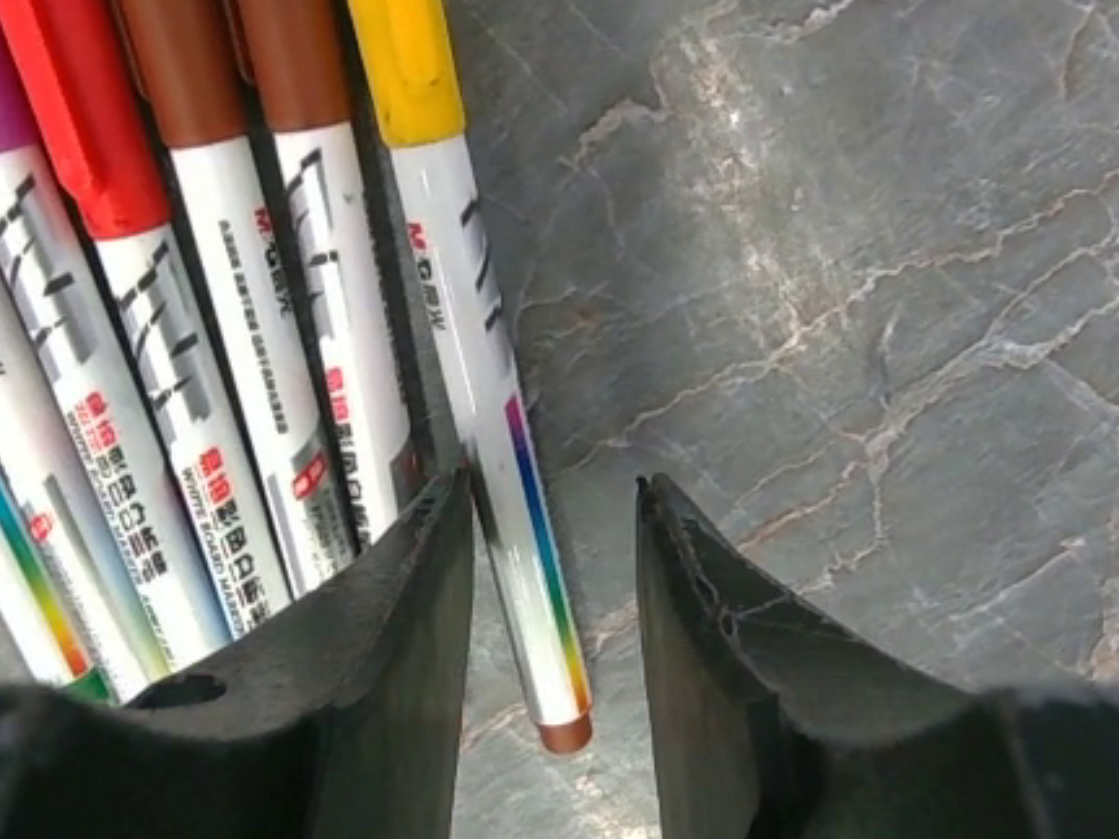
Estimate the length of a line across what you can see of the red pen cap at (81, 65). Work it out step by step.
Real size ≈ 1.2 cm
Opposite edges: (24, 85), (120, 53)
Apparent size = √((120 - 24)² + (85 - 53)²) = 101 px
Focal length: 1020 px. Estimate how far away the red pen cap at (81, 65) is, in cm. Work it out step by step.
Distance = focal length · real size / apparent size = 1020 · 1.2 / 101 = 12.1 cm
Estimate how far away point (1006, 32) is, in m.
0.133
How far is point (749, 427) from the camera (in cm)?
15.4
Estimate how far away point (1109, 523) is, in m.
0.161
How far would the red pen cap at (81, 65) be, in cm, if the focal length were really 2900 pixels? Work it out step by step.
Distance = focal length · real size / apparent size = 2900 · 1.2 / 101 = 34.5 cm
